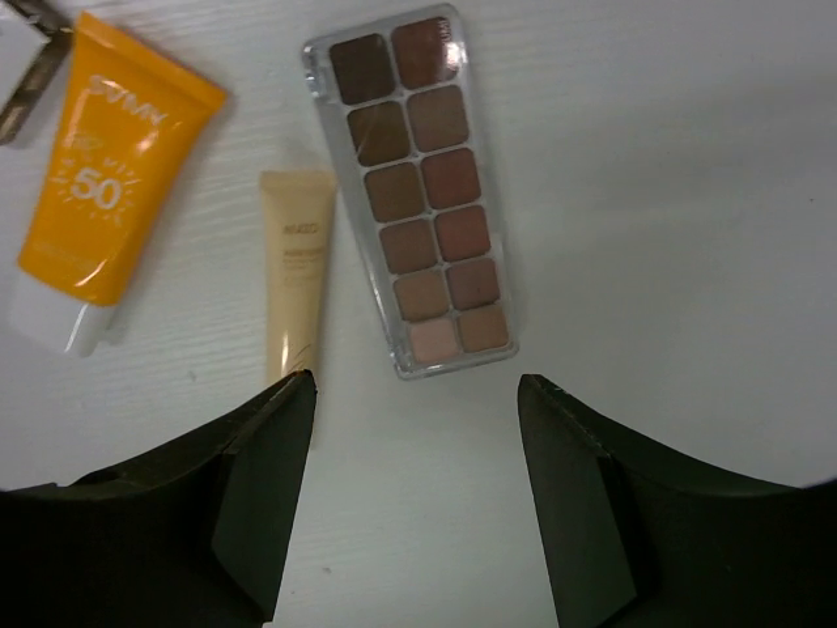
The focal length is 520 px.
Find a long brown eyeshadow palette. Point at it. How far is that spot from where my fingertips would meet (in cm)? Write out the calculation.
Where the fingertips would meet: at (414, 384), depth ≈ 14.9 cm
Long brown eyeshadow palette: at (412, 190), depth ≈ 18.3 cm
Forward = object depth - fingertip depth = 18.3 - 14.9 = 3.4 cm
Right of the fingertips ≈ -0.1 cm
Down from the fingertips ≈ -6.4 cm
Total distance = sqrt(forward^2 + right^2 + down^2) = sqrt(3.4^2 + (-0.1)^2 + (-6.4)^2) = 7.2 cm
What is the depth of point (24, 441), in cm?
22.9
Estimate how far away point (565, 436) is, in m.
0.10
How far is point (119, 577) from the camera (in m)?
0.06
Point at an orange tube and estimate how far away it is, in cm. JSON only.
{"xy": [111, 183], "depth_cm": 16.8}
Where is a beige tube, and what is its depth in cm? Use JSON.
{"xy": [294, 281], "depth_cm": 18.6}
